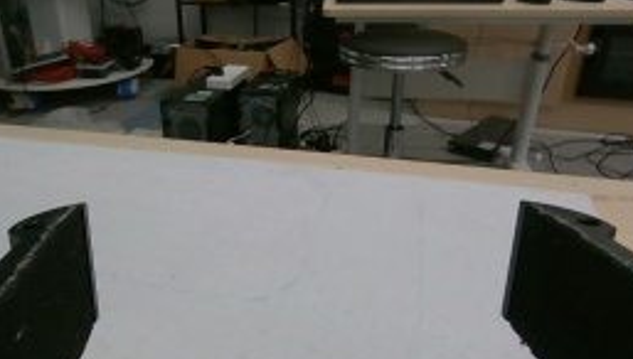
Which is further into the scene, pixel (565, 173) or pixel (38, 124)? Pixel (38, 124).
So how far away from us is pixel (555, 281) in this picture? 9.4 cm.
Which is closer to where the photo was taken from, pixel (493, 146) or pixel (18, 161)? Pixel (18, 161).
